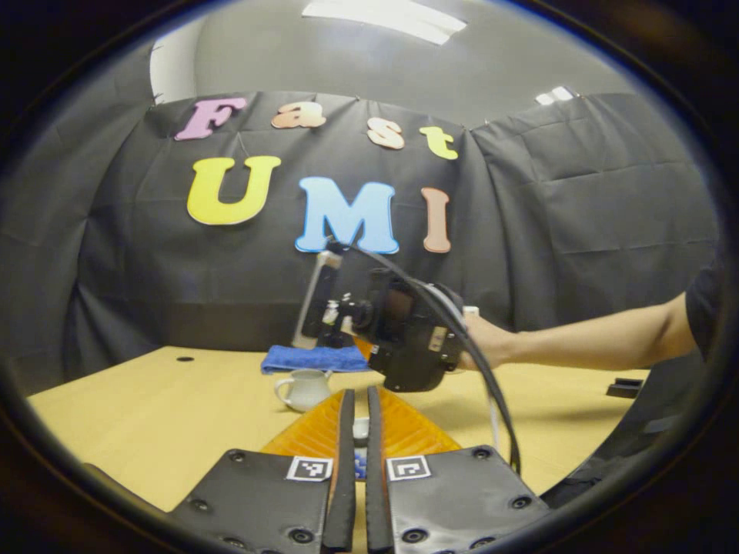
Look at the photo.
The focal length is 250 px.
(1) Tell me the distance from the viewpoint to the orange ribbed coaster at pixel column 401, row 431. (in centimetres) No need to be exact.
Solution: Approximately 8 cm
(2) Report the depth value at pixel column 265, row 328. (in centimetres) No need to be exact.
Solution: Approximately 76 cm
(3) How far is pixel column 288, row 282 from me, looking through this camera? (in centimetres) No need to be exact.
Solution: Approximately 80 cm
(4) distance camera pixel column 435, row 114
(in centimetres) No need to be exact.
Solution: Approximately 121 cm
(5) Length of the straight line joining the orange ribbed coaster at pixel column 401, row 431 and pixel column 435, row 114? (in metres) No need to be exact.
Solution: Approximately 1.75 m
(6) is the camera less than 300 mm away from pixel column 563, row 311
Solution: No
